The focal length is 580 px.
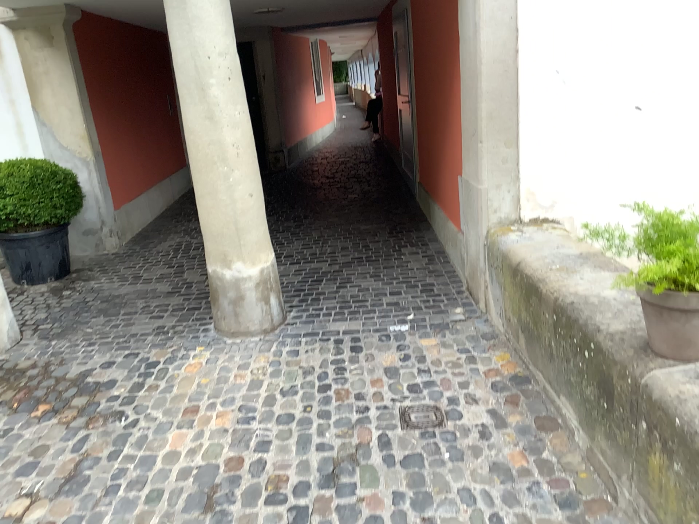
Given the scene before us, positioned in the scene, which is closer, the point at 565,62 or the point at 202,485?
the point at 202,485

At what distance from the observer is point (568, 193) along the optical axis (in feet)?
10.7

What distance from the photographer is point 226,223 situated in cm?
330

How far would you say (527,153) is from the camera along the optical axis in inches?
126

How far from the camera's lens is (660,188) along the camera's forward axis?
3266 millimetres

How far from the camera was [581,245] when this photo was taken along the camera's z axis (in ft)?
10.2

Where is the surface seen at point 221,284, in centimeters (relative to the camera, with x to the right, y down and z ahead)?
(-72, 13, 342)

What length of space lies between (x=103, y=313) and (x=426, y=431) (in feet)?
8.93

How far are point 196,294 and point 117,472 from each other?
208cm

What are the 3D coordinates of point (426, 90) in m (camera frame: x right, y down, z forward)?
(0.71, -1.47, 4.96)

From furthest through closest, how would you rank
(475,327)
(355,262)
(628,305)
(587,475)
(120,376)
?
(355,262)
(475,327)
(120,376)
(628,305)
(587,475)

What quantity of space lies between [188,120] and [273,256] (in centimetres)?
94

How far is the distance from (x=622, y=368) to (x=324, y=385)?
61.8 inches

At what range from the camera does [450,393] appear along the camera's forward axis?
2.88m

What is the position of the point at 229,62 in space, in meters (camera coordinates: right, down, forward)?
(-0.62, -1.08, 3.14)

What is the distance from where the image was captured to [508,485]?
7.27ft

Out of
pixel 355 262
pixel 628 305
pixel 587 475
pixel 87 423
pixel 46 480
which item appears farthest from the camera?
pixel 355 262

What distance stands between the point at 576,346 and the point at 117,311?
130 inches

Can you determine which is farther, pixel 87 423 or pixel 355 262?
pixel 355 262

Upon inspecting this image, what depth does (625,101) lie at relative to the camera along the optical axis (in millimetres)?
3113

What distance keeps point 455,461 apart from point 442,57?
9.78 ft

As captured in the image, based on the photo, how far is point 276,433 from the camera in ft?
8.73
